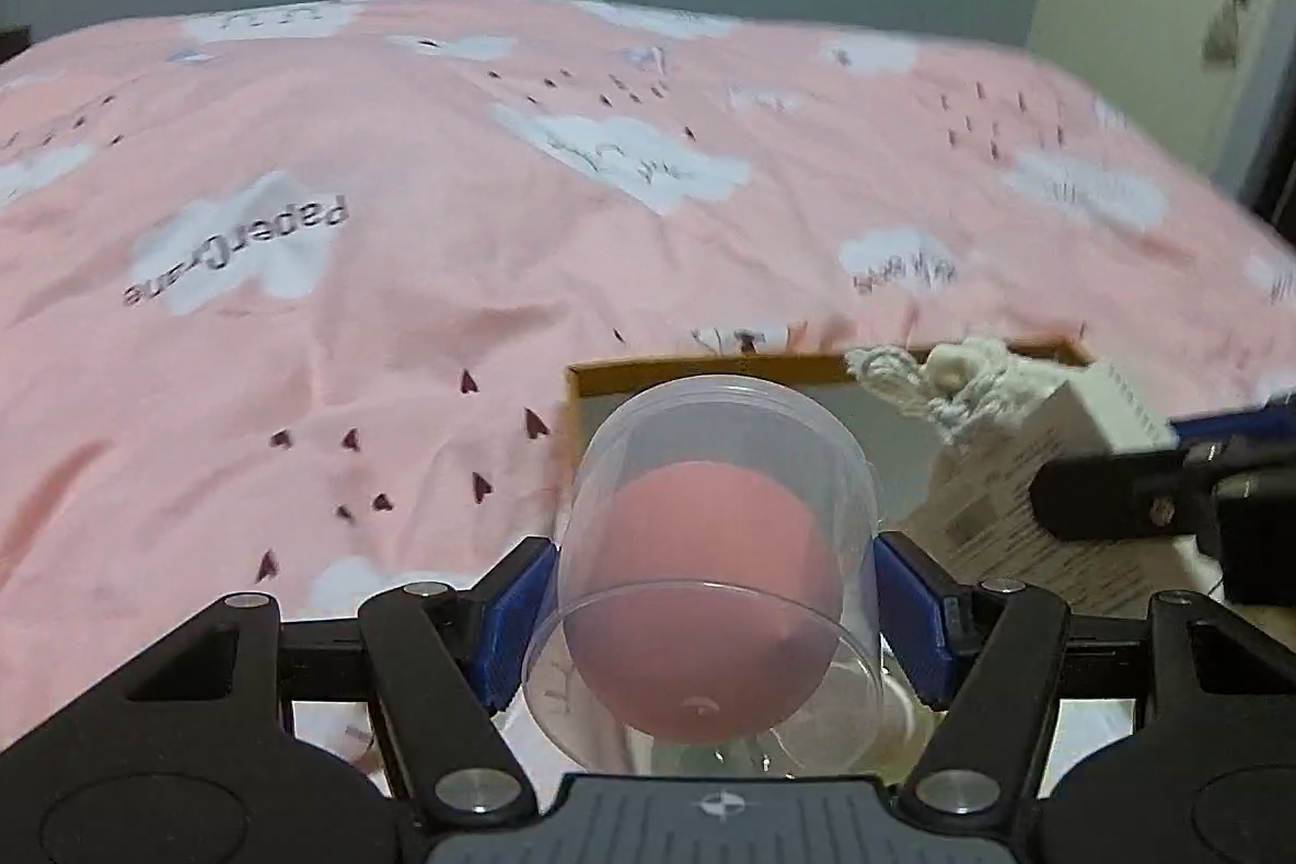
Is the pink ball at (683, 661)'s width bigger than 0.02 m? Yes or no?

Yes.

